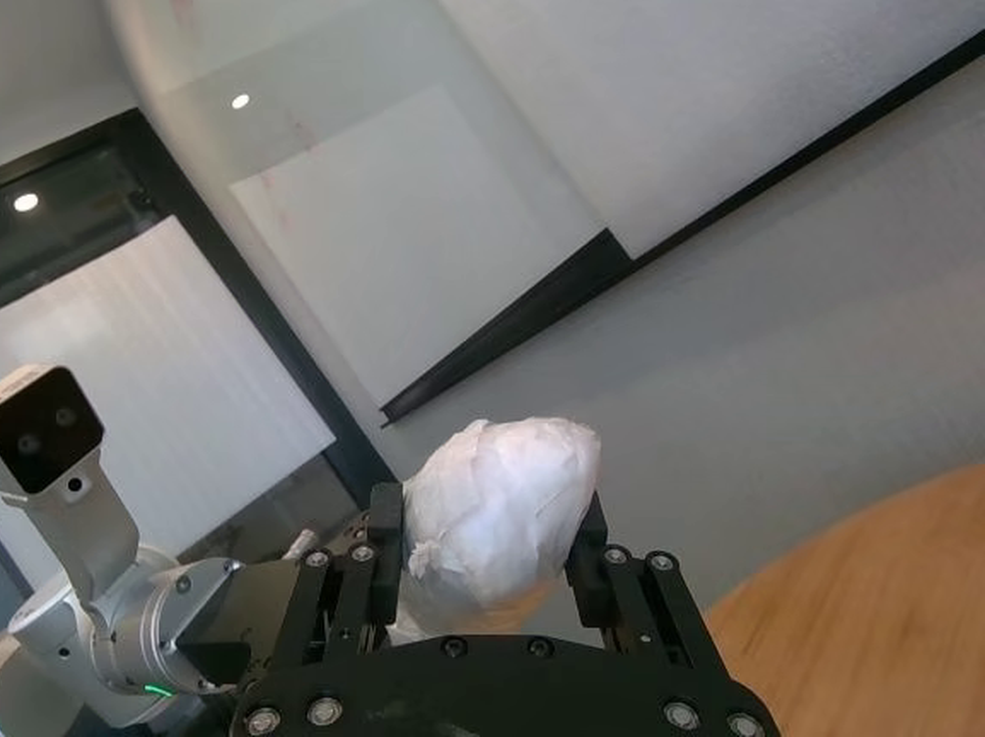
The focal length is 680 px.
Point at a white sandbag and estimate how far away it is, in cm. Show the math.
Position in the image: (497, 502)
Endpoints: (405, 523), (573, 539)
Span in the image = sqrt((573 - 405)^2 + (539 - 523)^2) = 169 px
True span: about 3.8 cm
Distance = focal length * true span / span in the image = 680 * 3.8 / 169 = 15.3 cm
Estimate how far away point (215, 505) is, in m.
2.276
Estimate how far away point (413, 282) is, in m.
1.255
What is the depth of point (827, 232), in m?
0.522
